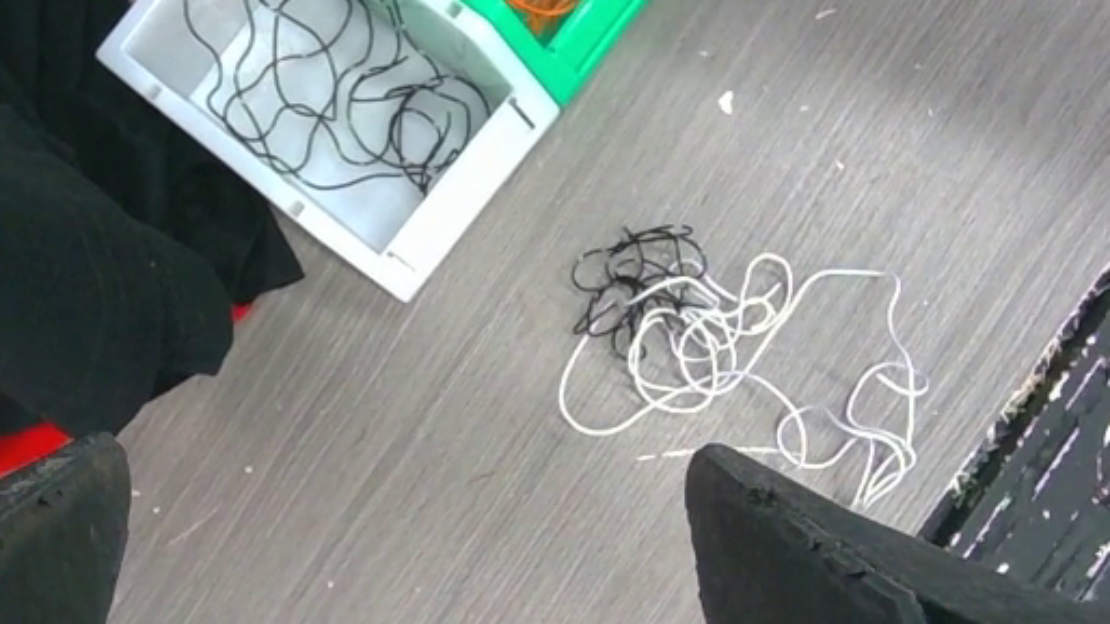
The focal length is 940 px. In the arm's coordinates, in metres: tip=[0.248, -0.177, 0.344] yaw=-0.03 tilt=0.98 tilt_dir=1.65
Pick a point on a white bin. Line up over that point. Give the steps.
White bin: at (389, 225)
Where the gripper would land: (514, 436)
Gap right in the image ≈ -0.062 m
Gap up in the image ≈ 0.109 m
Image right, in the arm's axes = (cos(yaw), sin(yaw)) = (cos(-0.03), sin(-0.03)) = (1.000, -0.030)
Image up, in the arm's axes = (-sin(yaw), cos(yaw)) = (0.030, 1.000)
Move = gap right · image right + gap up · image up = -0.062 · (1.000, -0.030) + 0.109 · (0.030, 1.000) = (-0.059, 0.111) m
Target = tip + move = (0.248, -0.177) + (-0.059, 0.111) = (0.189, -0.066) m
Length of the move = √((-0.059)² + 0.111²) = 0.126 m
Lined up before moving (within 0.02 m)? 0.126 ≥ 0.02, so no
